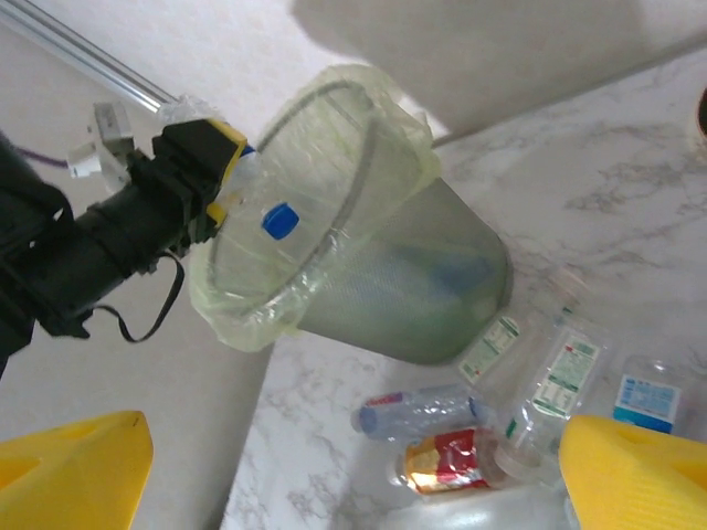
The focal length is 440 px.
1. the blue cap near (281, 220) or the bottle near (399, 416) nearer to camera
blue cap
2. For a two-finger grasp, how wide is the blue cap near (281, 220) (millimeters)? Just the number.
29
